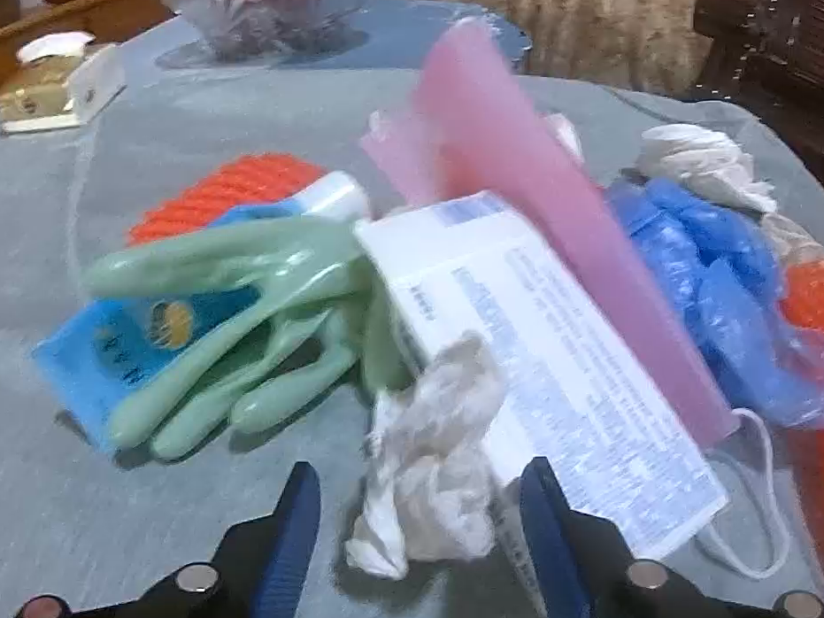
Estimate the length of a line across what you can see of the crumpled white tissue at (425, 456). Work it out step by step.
True size ≈ 4.4 cm
Opposite edges: (418, 562), (433, 357)
Size in the image = √((433 − 418)² + (562 − 357)²) = 206 px
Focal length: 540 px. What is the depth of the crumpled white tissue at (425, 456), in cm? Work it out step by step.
Distance = focal length × true size ÷ size in the image = 540 × 4.4 ÷ 206 = 11.5 cm
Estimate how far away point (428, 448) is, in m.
0.109
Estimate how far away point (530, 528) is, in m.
0.104
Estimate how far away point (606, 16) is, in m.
1.738
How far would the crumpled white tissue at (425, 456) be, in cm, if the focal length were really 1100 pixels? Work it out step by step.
Distance = focal length × true size ÷ size in the image = 1100 × 4.4 ÷ 206 = 23.5 cm
